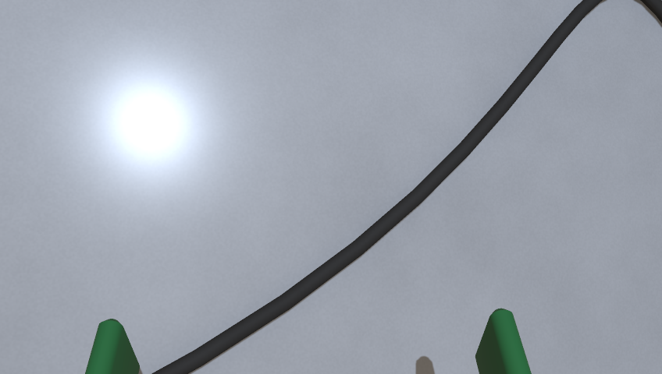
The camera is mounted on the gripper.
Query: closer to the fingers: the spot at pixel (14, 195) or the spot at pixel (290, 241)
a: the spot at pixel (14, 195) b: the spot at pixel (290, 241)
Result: b
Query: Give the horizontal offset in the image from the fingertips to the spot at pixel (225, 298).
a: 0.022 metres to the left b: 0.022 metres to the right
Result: a
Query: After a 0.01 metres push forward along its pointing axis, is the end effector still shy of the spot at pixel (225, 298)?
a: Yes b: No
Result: a
